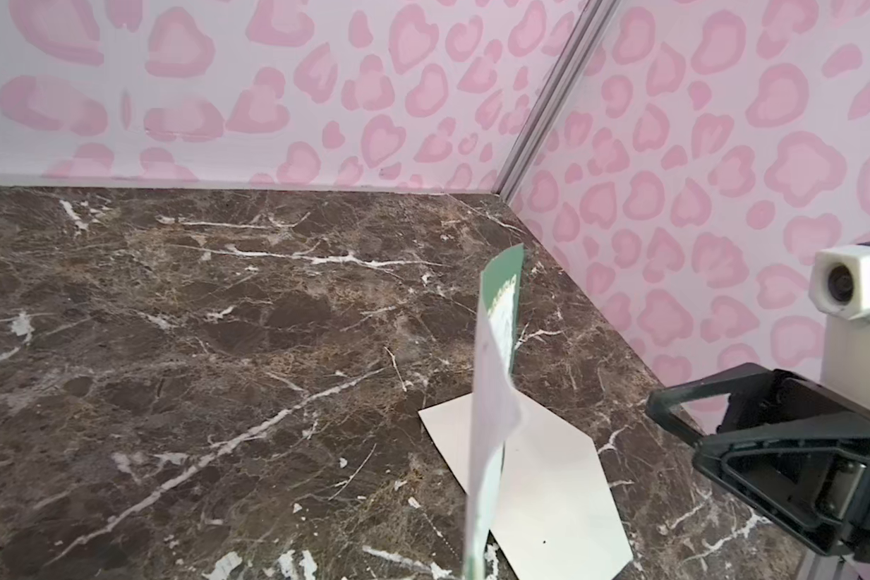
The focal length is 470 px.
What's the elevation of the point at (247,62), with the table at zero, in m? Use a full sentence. Measured up from the table, the point at (247,62) is at 0.120 m.
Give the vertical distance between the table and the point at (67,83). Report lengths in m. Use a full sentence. The point at (67,83) is 0.073 m above the table.
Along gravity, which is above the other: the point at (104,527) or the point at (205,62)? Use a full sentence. The one that's higher is the point at (205,62).
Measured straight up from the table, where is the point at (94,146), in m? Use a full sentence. The point at (94,146) is 0.015 m above the table.
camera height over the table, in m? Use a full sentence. The camera is 0.358 m above the table.
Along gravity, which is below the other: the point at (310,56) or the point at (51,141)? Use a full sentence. Of the point at (310,56) and the point at (51,141), the point at (51,141) is lower.
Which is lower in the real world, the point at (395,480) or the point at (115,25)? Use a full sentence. Of the point at (395,480) and the point at (115,25), the point at (395,480) is lower.
